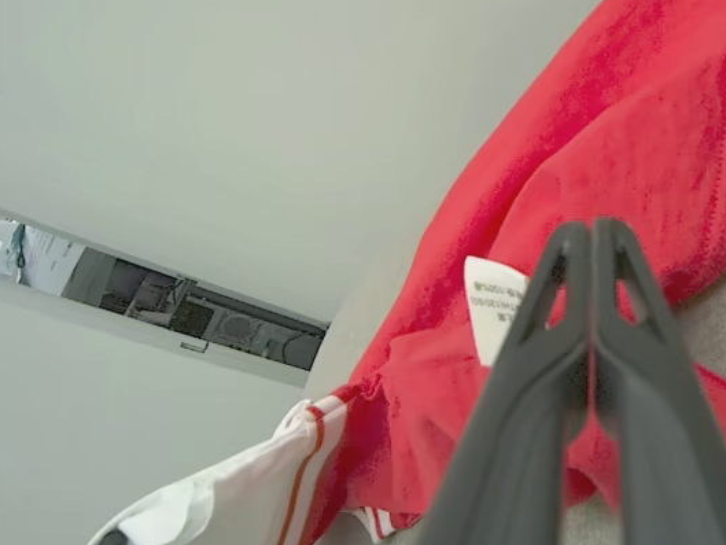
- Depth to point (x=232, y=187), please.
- 114 cm
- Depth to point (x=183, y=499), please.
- 34 cm
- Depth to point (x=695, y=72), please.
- 19 cm
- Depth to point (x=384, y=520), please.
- 37 cm
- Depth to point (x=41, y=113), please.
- 109 cm
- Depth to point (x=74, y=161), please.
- 117 cm
